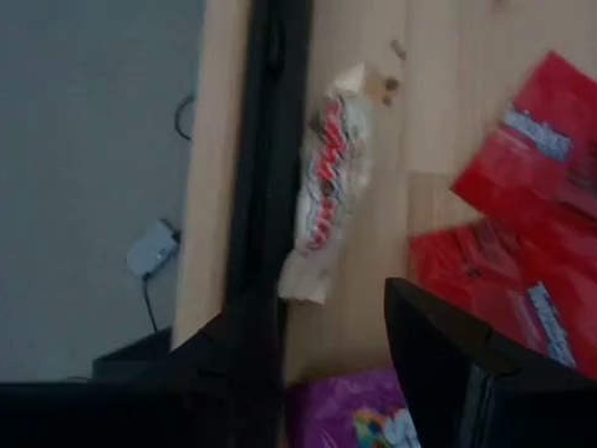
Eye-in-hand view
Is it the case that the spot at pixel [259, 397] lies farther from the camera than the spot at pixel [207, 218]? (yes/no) no
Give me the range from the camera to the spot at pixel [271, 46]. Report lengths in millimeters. 130 mm
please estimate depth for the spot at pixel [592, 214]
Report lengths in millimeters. 125 mm
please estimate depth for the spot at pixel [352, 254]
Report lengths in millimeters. 139 mm
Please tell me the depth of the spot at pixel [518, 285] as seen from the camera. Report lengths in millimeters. 124 mm
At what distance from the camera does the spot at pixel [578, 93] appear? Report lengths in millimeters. 128 mm
